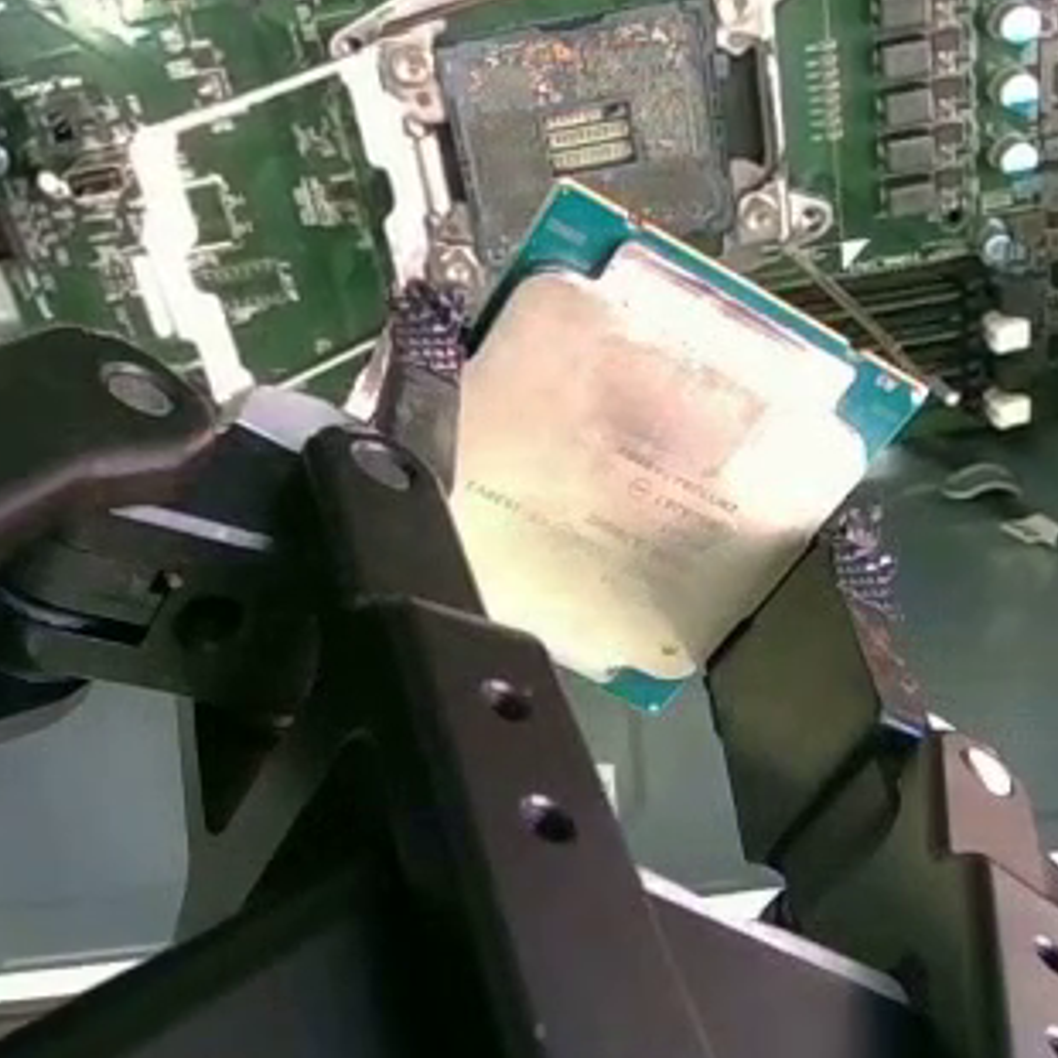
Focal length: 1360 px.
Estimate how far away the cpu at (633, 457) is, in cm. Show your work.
Physical span: about 4.1 cm
Edges: (469, 359), (796, 555)
Span in pixels = sqrt((796 - 469)^2 + (555 - 359)^2) = 381 px
Distance from the camera = focal length * physical span / span in pixels = 1360 * 4.1 / 381 = 14.6 cm
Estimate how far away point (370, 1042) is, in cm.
6.8
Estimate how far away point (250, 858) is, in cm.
9.5
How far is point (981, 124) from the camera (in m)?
0.295
